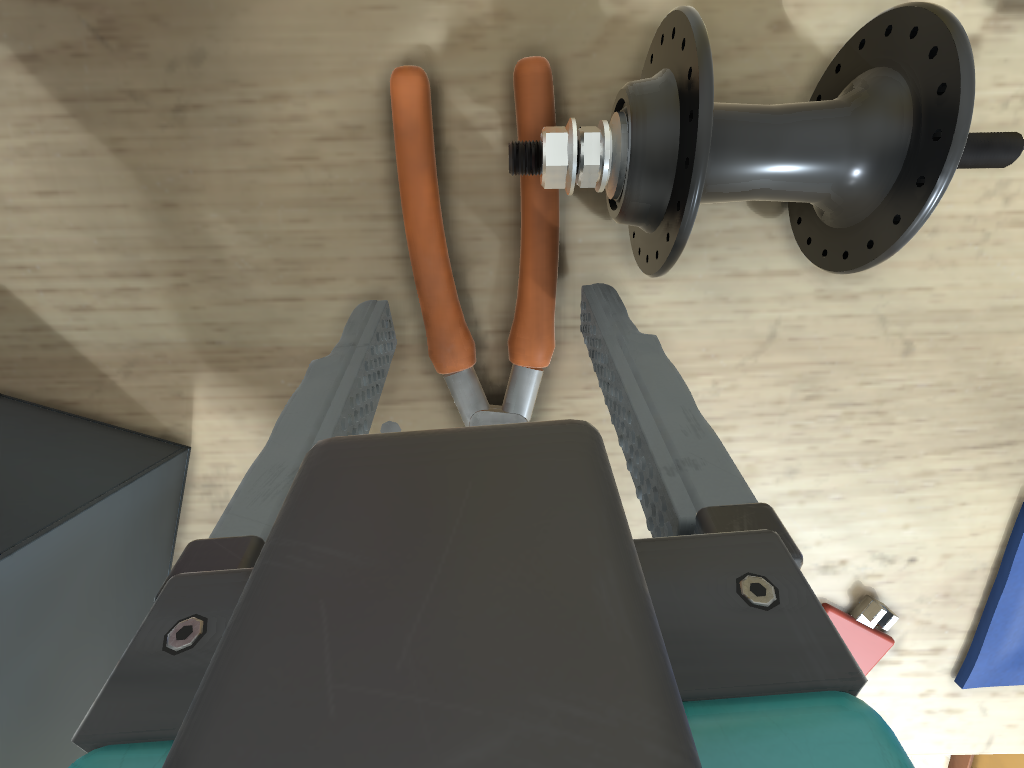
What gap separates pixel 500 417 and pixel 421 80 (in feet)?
0.382

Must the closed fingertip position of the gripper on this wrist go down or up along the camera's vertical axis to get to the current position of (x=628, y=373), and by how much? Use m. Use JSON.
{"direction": "down", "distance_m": 0.021}

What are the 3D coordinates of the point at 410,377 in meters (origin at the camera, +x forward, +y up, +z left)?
(0.193, 0.003, 0.040)

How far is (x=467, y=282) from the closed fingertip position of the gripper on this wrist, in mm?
24

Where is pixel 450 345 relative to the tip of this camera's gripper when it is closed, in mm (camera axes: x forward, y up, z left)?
(7, -10, 13)

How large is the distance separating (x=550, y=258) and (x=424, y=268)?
0.044 m

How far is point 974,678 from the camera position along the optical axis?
0.737ft

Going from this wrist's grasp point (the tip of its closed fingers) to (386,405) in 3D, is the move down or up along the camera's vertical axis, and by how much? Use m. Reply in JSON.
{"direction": "down", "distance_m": 0.033}

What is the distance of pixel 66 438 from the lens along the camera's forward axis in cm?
17.9

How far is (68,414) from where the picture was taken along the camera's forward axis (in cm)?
19.4

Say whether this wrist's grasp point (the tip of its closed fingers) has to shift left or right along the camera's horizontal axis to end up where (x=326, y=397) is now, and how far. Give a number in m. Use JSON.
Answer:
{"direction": "left", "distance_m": 0.035}

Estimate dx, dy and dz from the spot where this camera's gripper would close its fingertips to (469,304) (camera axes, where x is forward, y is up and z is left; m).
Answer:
(0.019, 0.007, 0.008)

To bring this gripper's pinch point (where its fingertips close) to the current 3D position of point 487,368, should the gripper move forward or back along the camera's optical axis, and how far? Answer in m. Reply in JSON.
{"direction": "forward", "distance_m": 0.025}

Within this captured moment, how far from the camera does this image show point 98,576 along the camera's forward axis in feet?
0.542

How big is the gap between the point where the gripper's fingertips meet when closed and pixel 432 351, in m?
0.025

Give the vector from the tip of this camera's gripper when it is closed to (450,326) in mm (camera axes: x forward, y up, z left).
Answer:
(6, -3, 13)

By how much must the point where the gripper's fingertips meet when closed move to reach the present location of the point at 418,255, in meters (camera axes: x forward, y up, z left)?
(0.001, 0.021, 0.024)

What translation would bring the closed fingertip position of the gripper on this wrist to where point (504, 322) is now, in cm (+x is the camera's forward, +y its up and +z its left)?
(2.1, 0.0, -0.6)

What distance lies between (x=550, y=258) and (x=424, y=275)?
0.044 metres

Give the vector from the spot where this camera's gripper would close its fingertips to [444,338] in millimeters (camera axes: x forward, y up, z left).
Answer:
(7, -8, 16)
